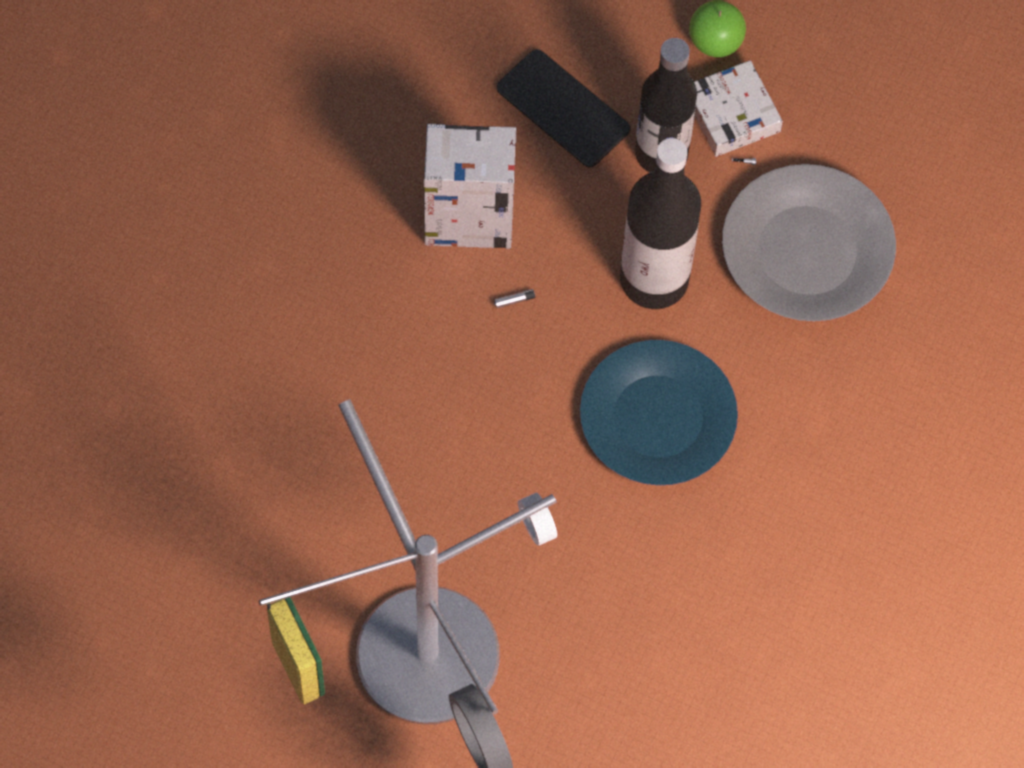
Distance of the box at pixel (469, 185) from the lens (m)?
3.39 m.
Tell me how far it is between the plate at pixel (659, 412) and point (677, 41). Give it in m.
0.40 m.
For this image, determine the depth of point (556, 225). Give it in m.
3.54 m.
Point (100, 81) is how far from the camera (m)?
3.60 m.
Measure how far point (100, 81) and the box at pixel (469, 185) are from each other. Give it in m.
0.48 m.
Looking at this photo, what's the depth of point (462, 96) (m)?
3.60 m.
Please tell me the depth of the plate at pixel (659, 412) as seen from the camera. Give it in m.
3.45 m.
